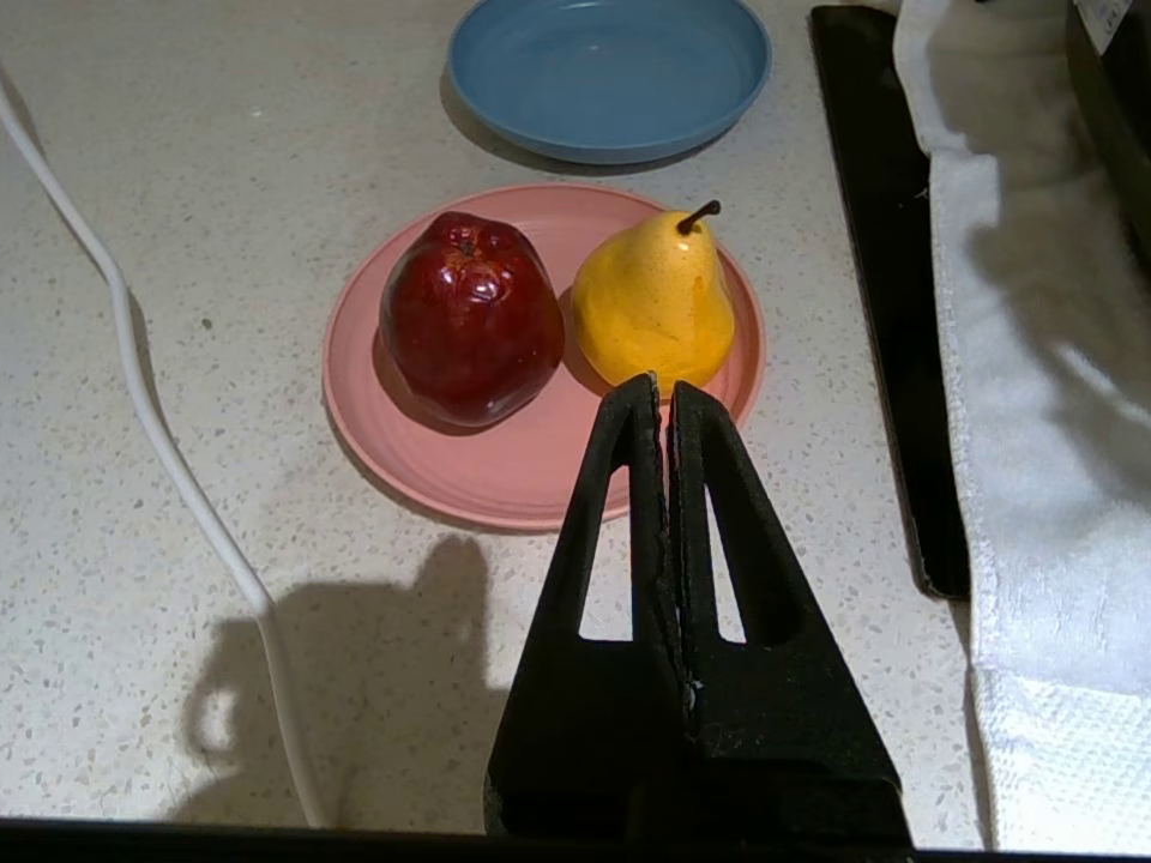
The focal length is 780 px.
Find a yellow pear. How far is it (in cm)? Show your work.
Location: (654, 301)
Edges: (570, 316), (730, 292)
Span in the image = sqrt((730 - 570)^2 + (316 - 292)^2) = 162 px
Physical span ≈ 6.1 cm
Depth = focal length * physical span / span in the image = 780 * 6.1 / 162 = 29.4 cm
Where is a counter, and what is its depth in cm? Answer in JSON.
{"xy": [49, 599], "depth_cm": 27.7}
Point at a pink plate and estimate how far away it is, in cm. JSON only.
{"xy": [480, 468], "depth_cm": 30.3}
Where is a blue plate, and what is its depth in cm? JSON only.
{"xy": [610, 72], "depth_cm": 45.7}
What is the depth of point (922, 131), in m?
0.424
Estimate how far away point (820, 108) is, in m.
0.445
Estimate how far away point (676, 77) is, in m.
0.451
